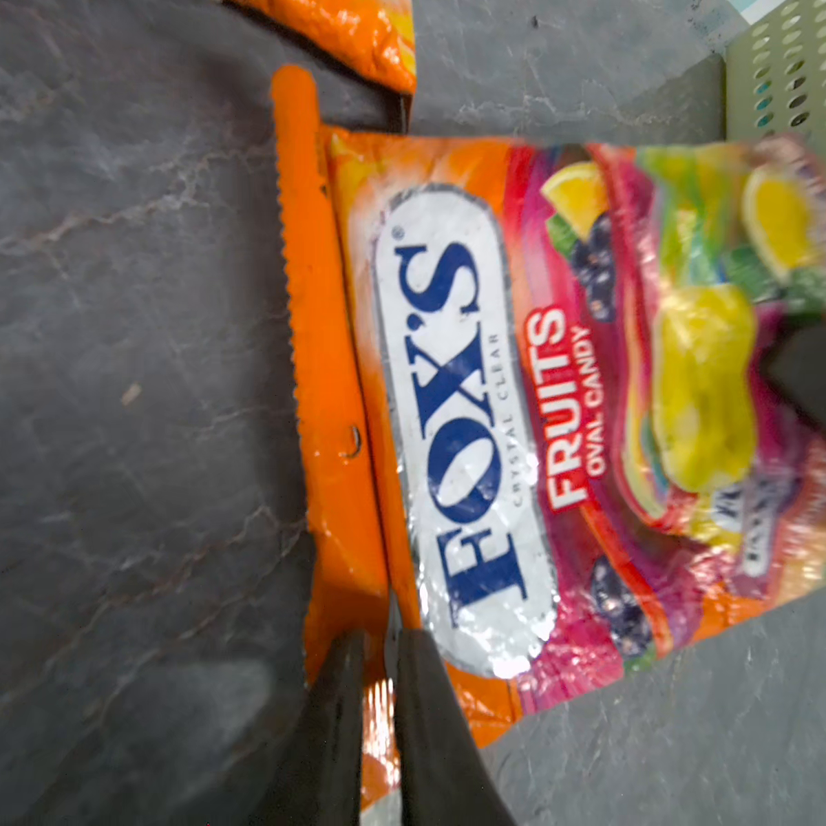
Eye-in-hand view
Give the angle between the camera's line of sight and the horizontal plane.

50°

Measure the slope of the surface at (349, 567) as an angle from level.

22°

